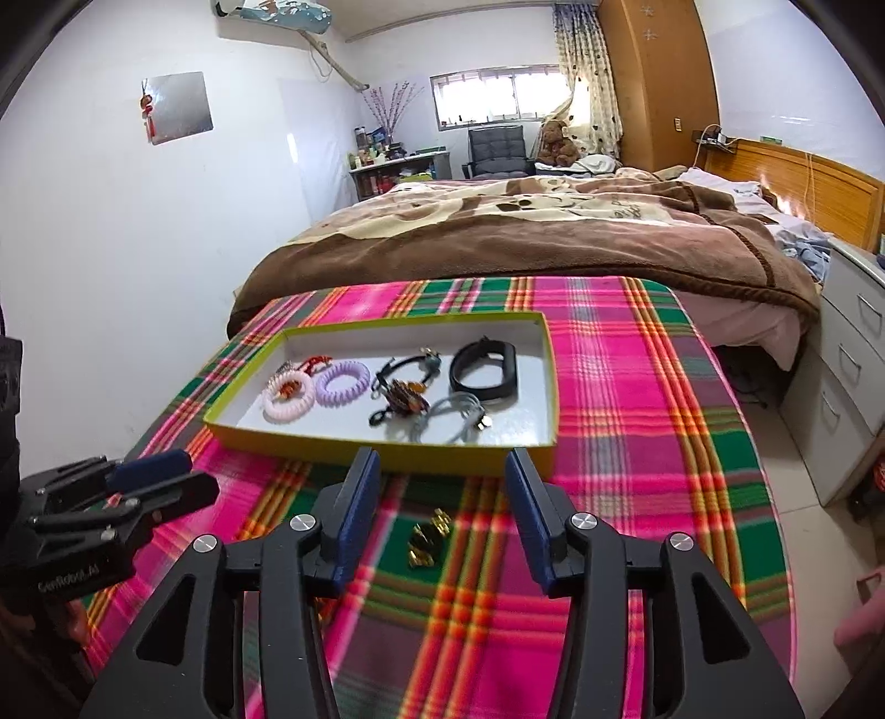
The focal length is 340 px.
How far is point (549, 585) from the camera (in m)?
0.065
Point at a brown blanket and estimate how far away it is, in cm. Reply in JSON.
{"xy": [680, 235], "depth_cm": 64.5}
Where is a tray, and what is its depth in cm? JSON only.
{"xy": [241, 400], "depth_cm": 29.3}
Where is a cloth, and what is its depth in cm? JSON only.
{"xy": [656, 453], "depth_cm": 18.7}
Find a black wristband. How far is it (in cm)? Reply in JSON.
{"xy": [468, 355], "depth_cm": 28.5}
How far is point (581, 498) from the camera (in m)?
0.178
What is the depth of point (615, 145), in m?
2.001
